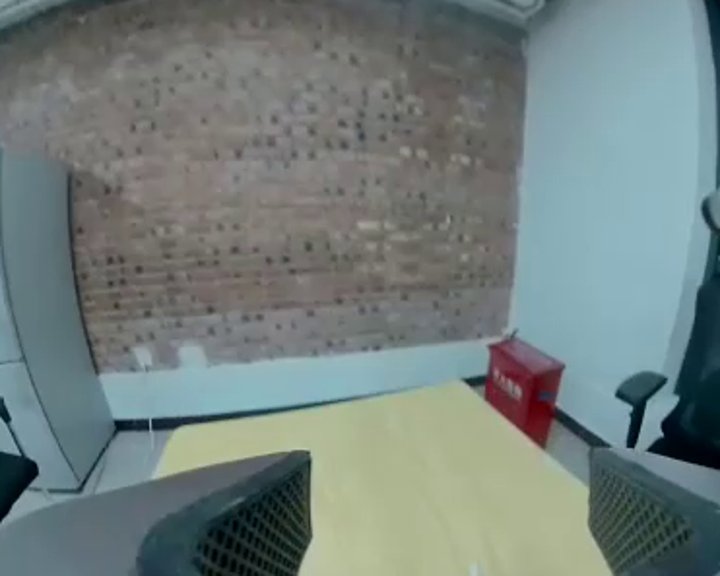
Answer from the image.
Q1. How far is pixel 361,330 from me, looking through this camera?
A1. 1677 mm

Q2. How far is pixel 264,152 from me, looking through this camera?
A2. 1417 mm

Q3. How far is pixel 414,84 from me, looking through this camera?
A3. 1440 mm

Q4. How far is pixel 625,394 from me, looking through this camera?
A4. 454 mm

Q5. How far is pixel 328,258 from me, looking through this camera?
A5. 1574 mm

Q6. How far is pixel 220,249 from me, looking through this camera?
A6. 1475 mm

